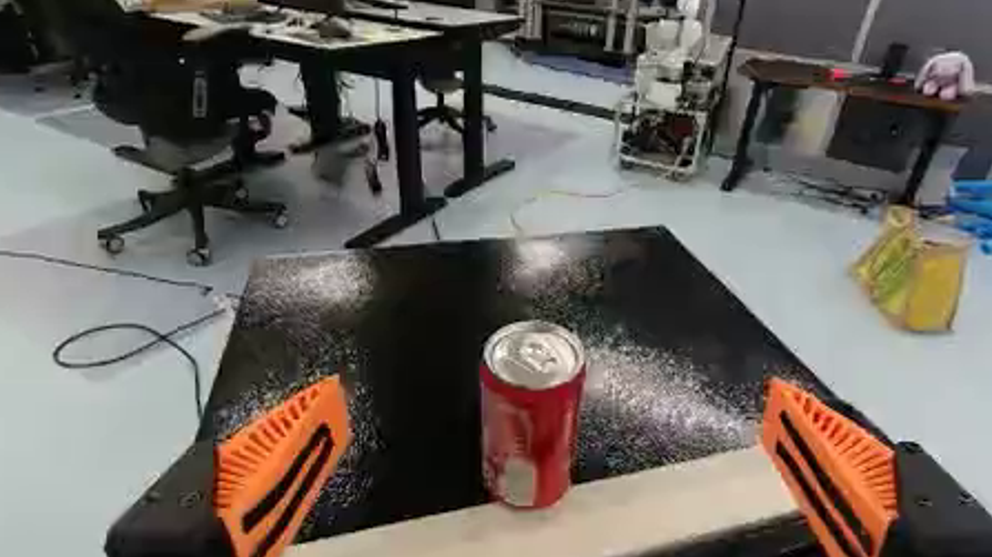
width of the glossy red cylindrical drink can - 5cm.
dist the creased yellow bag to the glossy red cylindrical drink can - 209cm.
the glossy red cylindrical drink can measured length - 11cm.
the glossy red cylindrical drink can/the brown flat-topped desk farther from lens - The brown flat-topped desk.
